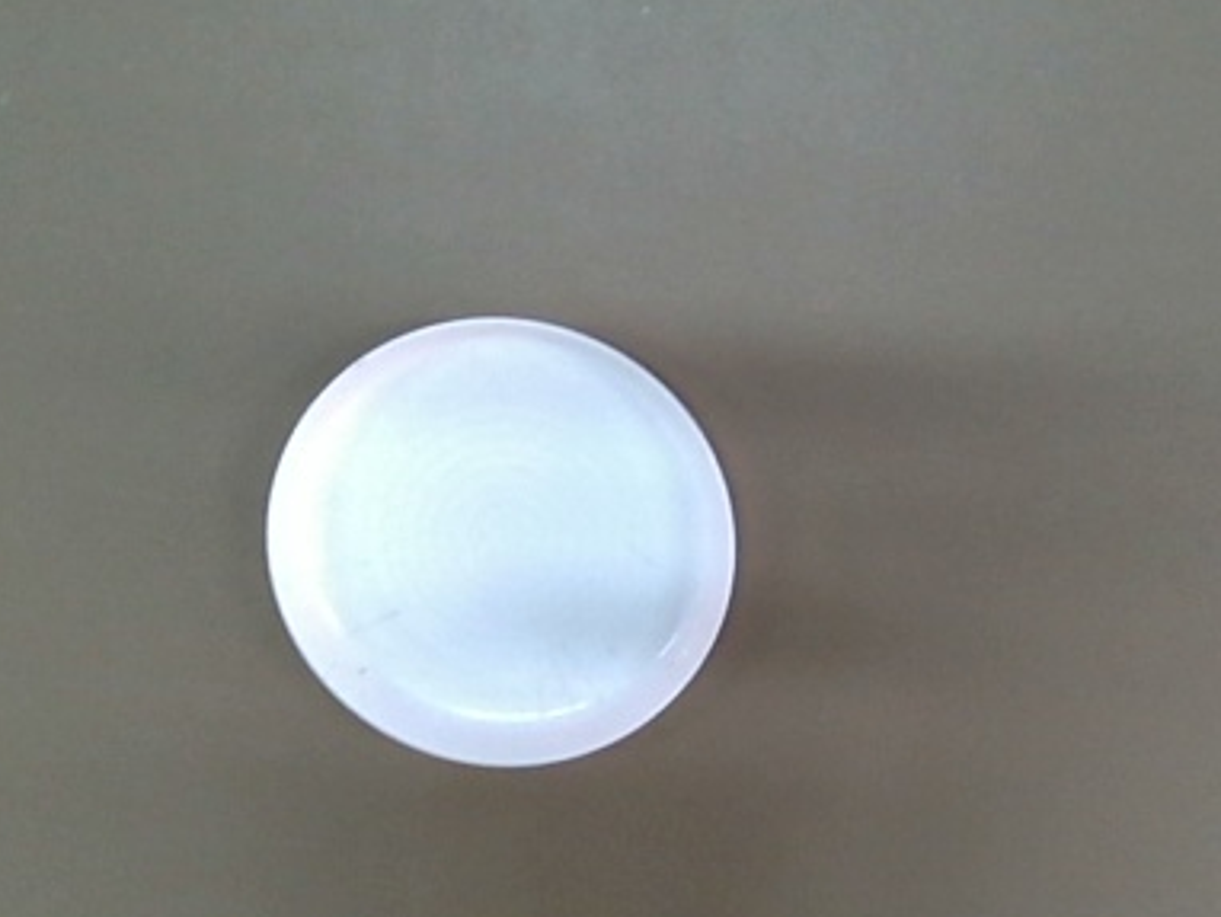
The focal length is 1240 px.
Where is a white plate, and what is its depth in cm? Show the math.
Pixel: (497, 509)
Edge pixels: (266, 543), (733, 543)
Size in the image = 733 - 266 = 467 px
Actual size ≈ 18.5 cm
Distance from the camera = focal length · actual size / size in the image = 1240 · 18.5 / 467 = 49.1 cm
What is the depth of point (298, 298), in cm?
48.0
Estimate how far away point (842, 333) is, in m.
0.484
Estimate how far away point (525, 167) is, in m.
0.466
